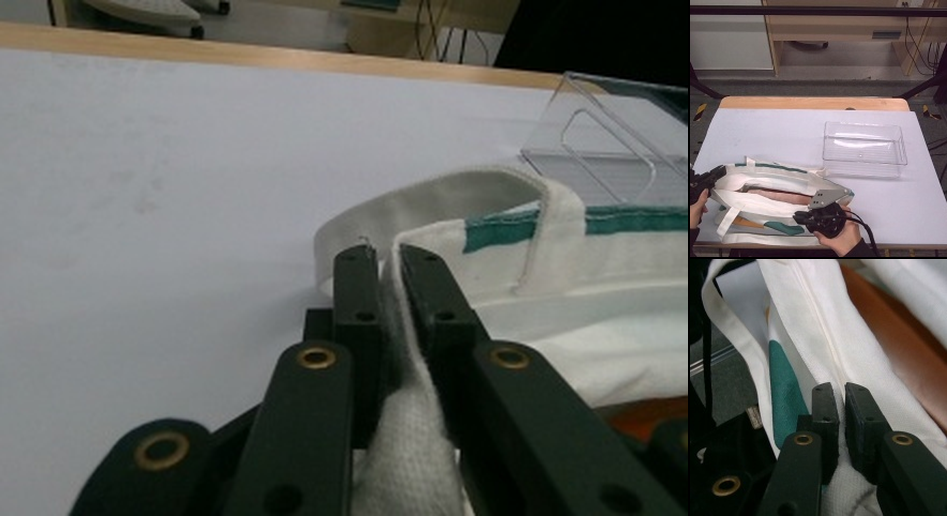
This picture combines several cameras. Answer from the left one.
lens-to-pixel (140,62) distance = 0.365 meters.
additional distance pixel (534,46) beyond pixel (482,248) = 1.198 meters.
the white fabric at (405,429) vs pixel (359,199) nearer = The white fabric at (405,429).
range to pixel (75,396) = 0.178 meters.
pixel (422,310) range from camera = 0.087 meters.
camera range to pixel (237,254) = 0.251 meters.
